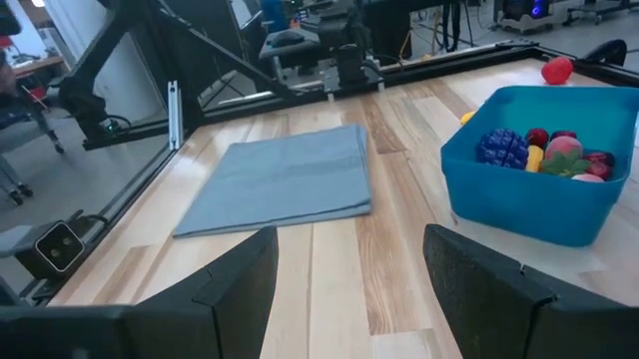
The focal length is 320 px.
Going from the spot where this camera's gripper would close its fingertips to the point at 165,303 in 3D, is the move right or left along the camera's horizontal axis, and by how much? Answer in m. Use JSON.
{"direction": "left", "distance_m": 0.038}

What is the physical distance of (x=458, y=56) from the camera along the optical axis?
28.17 inches

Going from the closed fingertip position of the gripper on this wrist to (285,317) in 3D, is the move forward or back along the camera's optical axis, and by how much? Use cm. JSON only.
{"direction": "forward", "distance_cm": 14.5}

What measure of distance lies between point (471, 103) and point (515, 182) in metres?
0.323

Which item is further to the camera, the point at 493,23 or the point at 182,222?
the point at 493,23

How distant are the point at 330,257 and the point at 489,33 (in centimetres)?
462.1

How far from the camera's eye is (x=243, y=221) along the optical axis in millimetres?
373

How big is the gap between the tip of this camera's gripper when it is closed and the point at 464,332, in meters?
0.043

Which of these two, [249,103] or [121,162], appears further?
[249,103]

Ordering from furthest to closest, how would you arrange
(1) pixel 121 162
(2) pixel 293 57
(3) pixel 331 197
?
(2) pixel 293 57 → (1) pixel 121 162 → (3) pixel 331 197

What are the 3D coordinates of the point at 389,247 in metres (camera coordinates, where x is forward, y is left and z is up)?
(0.294, -0.063, -0.061)

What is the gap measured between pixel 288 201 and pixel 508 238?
230mm

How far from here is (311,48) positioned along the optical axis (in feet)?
3.264

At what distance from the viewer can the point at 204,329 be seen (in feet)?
0.173

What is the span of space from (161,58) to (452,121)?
0.567 meters

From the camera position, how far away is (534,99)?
368 mm

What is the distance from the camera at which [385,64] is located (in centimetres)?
80.9

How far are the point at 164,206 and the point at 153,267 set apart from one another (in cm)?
12.8

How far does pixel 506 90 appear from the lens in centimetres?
37.9

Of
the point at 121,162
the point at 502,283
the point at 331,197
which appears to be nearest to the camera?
the point at 502,283

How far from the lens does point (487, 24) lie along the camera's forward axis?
13.961ft

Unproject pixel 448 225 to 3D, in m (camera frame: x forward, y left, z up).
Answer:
(0.302, -0.120, -0.042)

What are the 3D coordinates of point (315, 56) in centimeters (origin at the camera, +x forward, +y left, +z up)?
(101.1, 1.6, 39.0)

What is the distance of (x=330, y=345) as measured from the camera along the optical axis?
226mm

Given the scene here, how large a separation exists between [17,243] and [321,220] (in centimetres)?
31.1

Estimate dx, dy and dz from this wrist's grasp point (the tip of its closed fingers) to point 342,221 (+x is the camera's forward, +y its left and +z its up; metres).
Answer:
(0.230, -0.013, -0.025)

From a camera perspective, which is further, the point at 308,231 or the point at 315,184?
the point at 315,184
